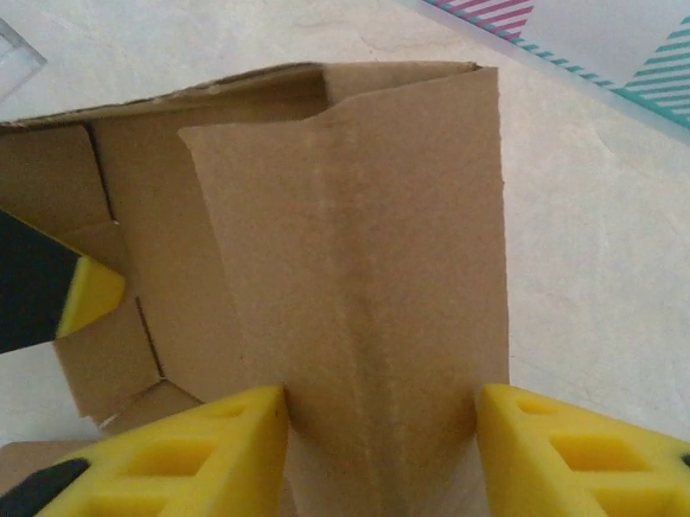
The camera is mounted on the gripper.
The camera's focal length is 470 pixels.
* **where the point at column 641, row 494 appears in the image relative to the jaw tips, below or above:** below
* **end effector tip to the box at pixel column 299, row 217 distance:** 4.5 centimeters
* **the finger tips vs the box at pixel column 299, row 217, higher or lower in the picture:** lower
